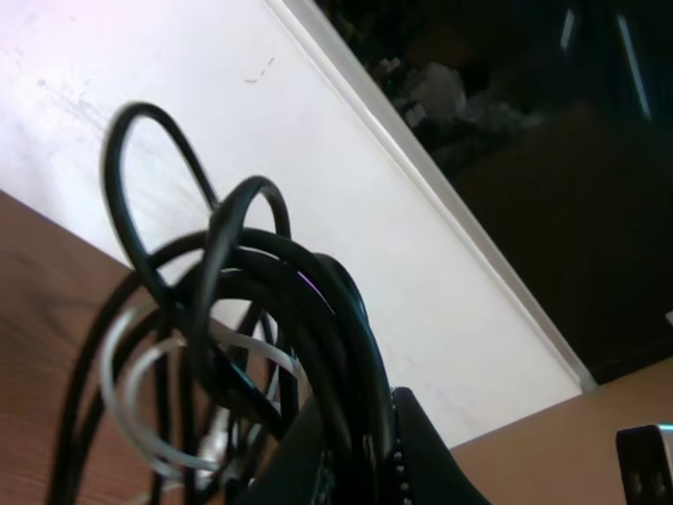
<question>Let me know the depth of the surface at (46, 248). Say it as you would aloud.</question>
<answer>Twenty-one inches</answer>
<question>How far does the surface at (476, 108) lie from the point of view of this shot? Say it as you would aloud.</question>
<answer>Twenty-six inches</answer>
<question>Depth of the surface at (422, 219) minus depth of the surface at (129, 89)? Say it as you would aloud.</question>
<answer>Five inches</answer>
